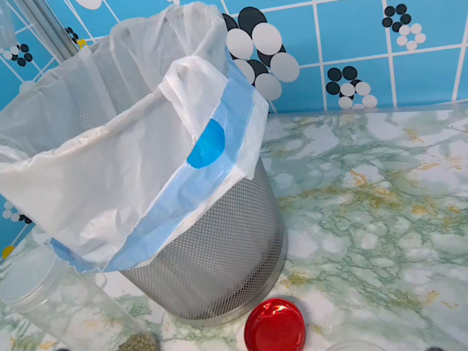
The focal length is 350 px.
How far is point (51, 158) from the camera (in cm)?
23.2
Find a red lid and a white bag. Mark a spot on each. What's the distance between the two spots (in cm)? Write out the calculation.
Red lid: at (273, 331), depth ≈ 37.7 cm
White bag: at (118, 148), depth ≈ 23.8 cm
Offset across the image ≈ 21.1 cm
Depth offset = 37.7 - 23.8 = 13.9 cm
Straight-line distance = √(offset across the image² + depth offset²) = √(21.1² + 13.9²) = 25.3 cm
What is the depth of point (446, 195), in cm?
42.2
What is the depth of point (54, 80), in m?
0.39
